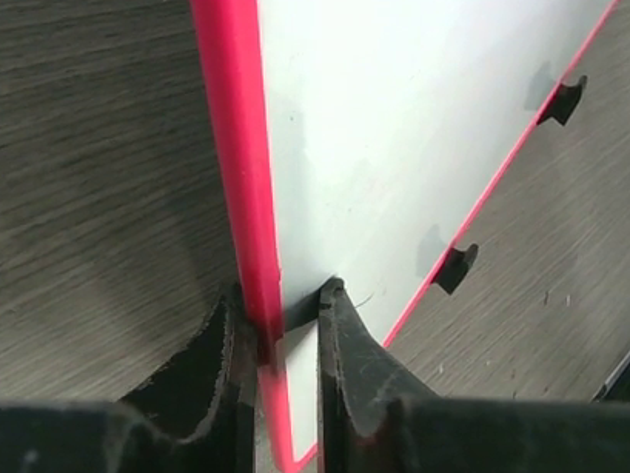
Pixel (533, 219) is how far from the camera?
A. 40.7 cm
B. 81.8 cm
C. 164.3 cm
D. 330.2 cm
A
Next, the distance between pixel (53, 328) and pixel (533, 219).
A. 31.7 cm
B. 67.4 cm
A
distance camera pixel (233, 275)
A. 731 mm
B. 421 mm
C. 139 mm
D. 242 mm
D
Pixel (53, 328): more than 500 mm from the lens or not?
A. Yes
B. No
B
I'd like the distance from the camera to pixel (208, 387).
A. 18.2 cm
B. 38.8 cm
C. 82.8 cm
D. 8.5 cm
D
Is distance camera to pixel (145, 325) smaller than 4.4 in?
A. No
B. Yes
A
